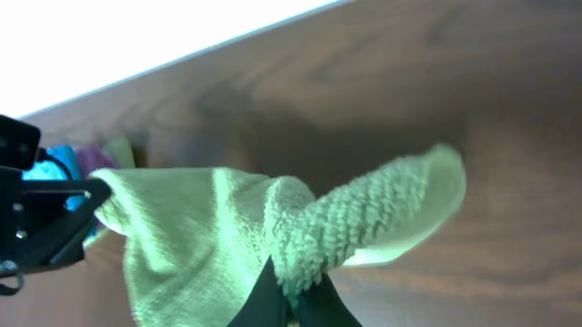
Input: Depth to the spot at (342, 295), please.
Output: ~281mm.
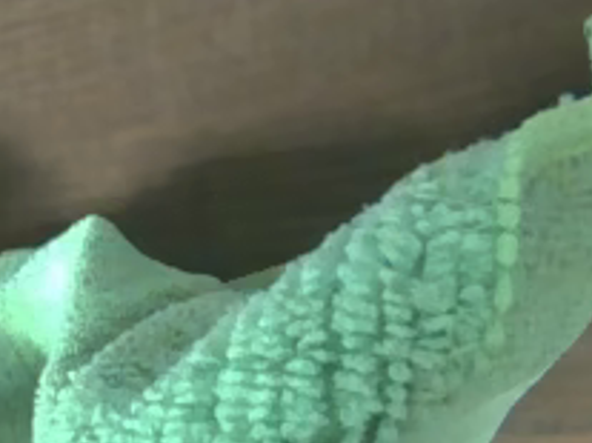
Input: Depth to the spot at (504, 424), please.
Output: ~264mm.
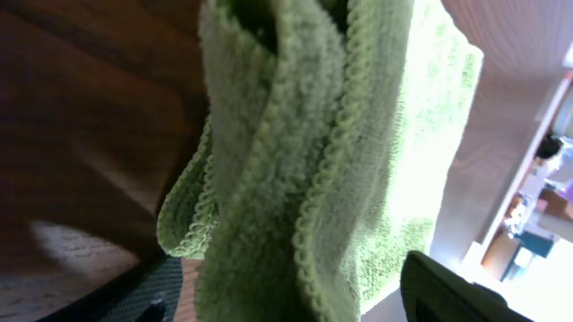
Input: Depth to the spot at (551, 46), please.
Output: ~455mm.
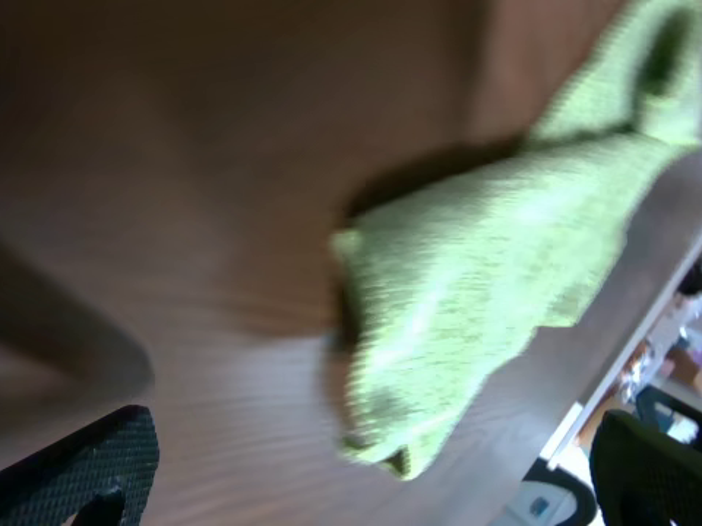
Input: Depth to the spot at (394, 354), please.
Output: ~131mm.
